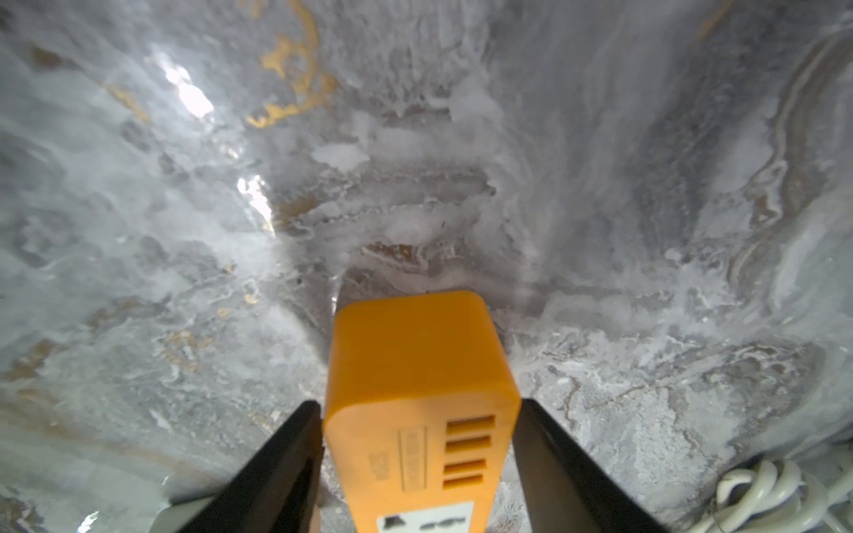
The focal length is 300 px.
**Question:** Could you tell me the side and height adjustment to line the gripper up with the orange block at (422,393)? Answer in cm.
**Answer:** Right 0.0 cm; up 3.1 cm

